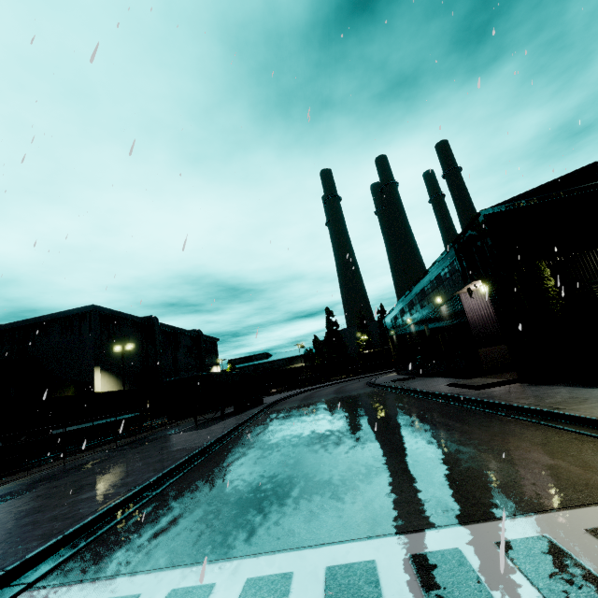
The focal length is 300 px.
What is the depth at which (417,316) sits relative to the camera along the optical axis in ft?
89.7

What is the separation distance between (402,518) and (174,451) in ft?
38.0

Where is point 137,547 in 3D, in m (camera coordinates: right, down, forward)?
(-2.90, 4.46, 5.38)

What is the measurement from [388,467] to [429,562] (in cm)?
352

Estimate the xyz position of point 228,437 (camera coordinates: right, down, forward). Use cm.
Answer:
(-366, 720, 1551)

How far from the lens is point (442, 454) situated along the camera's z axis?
23.4ft

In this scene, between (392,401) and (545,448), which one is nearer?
(545,448)

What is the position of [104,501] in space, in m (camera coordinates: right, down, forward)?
(-5.00, 5.19, 7.67)

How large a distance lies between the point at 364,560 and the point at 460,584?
1146 millimetres

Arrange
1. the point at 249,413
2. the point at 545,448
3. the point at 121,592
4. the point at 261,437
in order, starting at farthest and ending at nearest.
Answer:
the point at 249,413 → the point at 261,437 → the point at 545,448 → the point at 121,592

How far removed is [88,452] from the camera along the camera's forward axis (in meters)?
19.1

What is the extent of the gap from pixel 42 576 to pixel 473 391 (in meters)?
15.4

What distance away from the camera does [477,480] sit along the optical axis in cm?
541

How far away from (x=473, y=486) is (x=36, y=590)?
7.23 metres

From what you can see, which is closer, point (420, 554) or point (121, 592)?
point (420, 554)

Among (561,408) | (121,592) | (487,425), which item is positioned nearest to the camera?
(121,592)

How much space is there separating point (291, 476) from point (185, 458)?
550 centimetres

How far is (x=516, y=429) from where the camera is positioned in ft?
26.1

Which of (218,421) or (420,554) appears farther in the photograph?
(218,421)

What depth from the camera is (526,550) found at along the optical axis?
3445 mm

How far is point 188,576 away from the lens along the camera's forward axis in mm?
4199

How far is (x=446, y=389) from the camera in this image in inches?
651

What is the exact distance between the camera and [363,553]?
13.0 feet
